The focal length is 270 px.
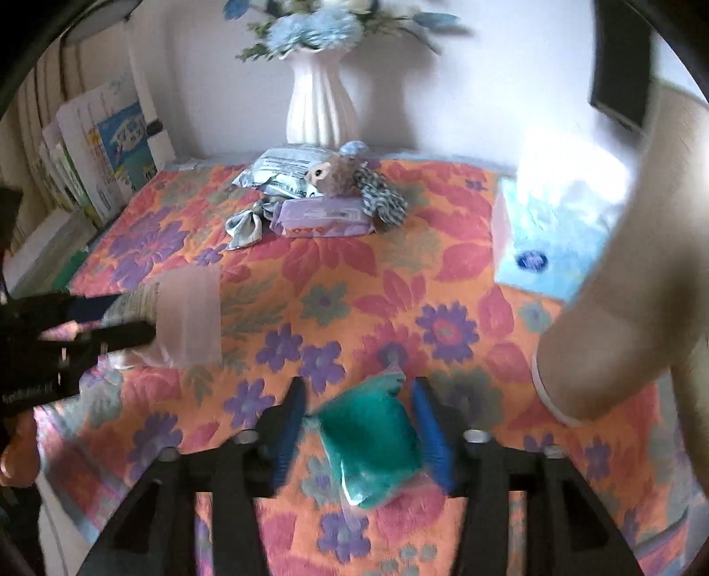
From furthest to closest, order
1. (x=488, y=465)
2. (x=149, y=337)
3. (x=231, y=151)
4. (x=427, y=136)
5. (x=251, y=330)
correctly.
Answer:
(x=231, y=151) > (x=427, y=136) > (x=251, y=330) > (x=149, y=337) > (x=488, y=465)

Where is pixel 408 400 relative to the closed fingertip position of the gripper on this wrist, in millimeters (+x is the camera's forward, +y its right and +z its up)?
(6, 25, -9)

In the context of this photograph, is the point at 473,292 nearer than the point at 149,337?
No

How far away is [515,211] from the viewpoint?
0.509 ft

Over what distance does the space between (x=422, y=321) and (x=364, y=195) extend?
119 millimetres

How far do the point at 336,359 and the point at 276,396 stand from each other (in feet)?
0.132

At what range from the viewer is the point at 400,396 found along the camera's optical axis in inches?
5.44

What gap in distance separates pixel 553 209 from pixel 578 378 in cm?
11.3

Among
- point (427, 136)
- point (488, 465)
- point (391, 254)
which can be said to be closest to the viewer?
point (488, 465)

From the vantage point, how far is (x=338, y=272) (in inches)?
7.87

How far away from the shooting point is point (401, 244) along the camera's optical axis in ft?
0.709

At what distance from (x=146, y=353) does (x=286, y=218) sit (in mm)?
154

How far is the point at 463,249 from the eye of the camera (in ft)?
0.689

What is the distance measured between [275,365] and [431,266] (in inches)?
5.18

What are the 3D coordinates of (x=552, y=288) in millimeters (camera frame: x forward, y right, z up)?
(160, 141, 18)

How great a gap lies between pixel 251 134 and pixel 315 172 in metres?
0.317

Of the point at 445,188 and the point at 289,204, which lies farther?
the point at 445,188

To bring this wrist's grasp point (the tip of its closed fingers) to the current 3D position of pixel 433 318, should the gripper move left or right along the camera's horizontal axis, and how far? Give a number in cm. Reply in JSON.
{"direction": "right", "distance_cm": 4.7}

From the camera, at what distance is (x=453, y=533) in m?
0.091

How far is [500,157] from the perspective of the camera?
34.6 centimetres

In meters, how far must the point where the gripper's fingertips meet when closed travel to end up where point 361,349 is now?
0.033

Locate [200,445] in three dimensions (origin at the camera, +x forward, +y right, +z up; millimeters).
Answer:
(123, -89, -74)

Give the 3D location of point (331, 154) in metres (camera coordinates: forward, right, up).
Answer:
(0.260, -0.028, 0.172)

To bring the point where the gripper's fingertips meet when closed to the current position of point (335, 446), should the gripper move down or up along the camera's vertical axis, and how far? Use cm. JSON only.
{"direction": "down", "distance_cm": 1.8}

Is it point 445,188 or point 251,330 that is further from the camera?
point 445,188

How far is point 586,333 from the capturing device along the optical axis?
92 mm

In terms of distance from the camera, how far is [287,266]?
20.8 cm
